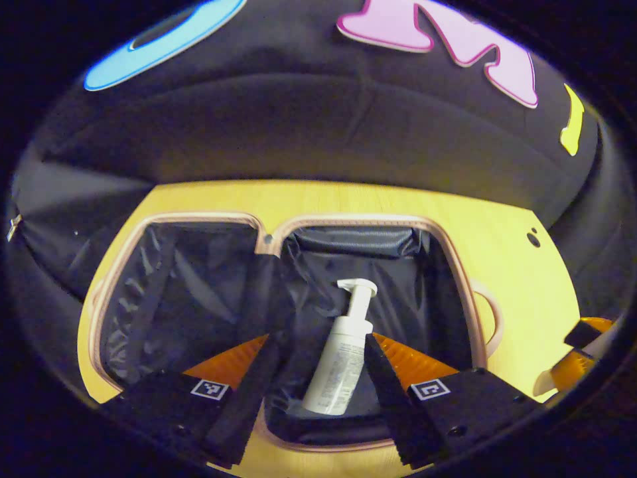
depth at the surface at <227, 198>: 16.1 inches
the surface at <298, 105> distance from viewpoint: 9.2 inches
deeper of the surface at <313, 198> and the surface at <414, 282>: the surface at <313, 198>
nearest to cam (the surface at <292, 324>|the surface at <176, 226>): the surface at <292, 324>
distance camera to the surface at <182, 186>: 17.6 inches
